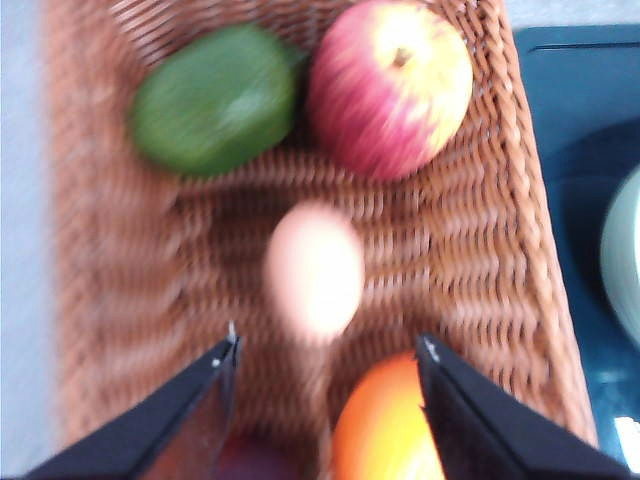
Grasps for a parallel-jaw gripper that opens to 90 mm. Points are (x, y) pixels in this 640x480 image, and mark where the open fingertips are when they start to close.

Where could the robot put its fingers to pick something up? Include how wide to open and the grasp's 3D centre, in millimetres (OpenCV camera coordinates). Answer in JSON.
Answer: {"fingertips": [[244, 275], [376, 274]], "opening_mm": 65, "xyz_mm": [-10, 18, 222]}

